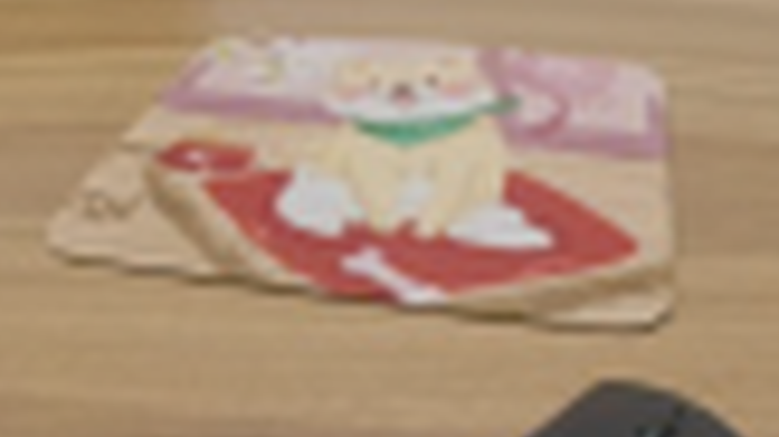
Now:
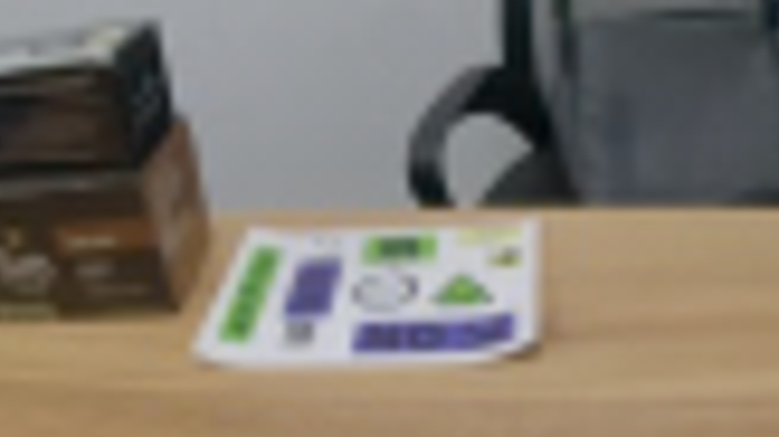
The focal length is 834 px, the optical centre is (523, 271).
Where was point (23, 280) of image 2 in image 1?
out of view
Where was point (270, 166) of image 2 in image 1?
out of view
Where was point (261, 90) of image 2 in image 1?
out of view
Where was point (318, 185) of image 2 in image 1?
hidden
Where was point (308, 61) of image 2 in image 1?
out of view
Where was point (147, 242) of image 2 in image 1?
out of view
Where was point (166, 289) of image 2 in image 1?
out of view
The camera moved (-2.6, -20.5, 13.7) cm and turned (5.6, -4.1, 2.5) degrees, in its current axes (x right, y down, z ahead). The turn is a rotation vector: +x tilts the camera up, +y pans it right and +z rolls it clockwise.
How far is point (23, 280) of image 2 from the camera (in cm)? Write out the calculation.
Match in image 1: out of view, so can't triangulate
Depth: about 46.3 cm
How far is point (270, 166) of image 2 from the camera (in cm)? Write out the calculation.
Match in image 1: out of view, so can't triangulate
Depth: about 180.8 cm
